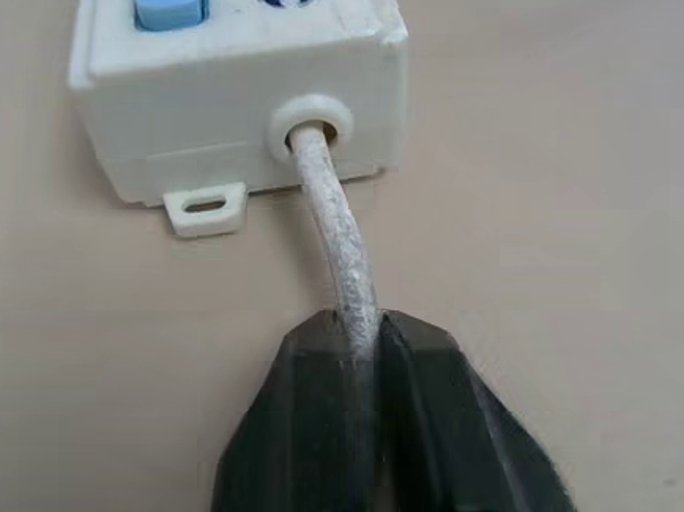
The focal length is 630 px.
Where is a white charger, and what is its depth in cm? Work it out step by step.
Location: (237, 25)
Edges: (70, 71), (405, 71)
Span in the image = 405 − 70 = 335 px
True span ≈ 5.8 cm
Depth = focal length × true span / span in the image = 630 × 5.8 / 335 = 10.9 cm
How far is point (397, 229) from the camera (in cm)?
12.7
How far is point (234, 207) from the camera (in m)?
0.12
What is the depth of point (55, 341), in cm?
11.7
